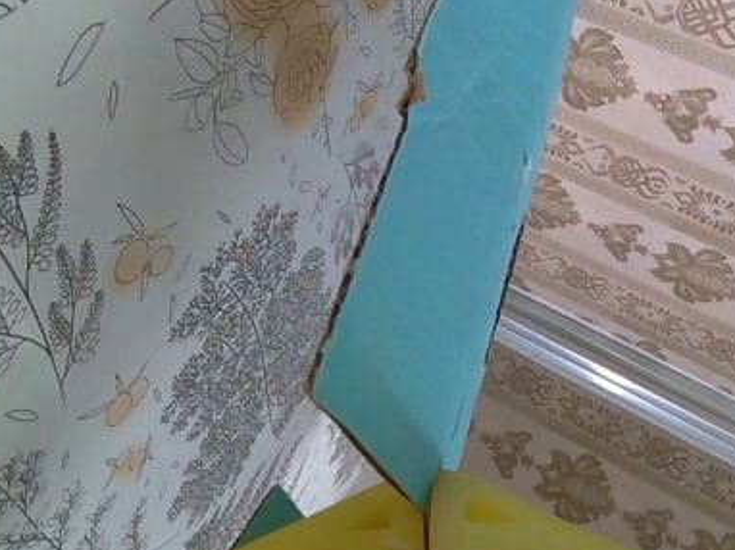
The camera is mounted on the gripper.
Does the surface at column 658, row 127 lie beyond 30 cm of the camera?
Yep.
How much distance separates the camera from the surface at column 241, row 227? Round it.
Estimated at 21 cm.
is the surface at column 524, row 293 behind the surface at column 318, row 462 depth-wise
Yep.
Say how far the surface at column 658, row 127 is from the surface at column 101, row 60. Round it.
roughly 44 cm
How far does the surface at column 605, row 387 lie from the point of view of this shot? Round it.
69 cm from the camera.
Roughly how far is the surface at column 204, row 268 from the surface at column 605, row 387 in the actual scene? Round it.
Estimated: 56 cm.
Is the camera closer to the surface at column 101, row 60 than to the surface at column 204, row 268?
Yep.
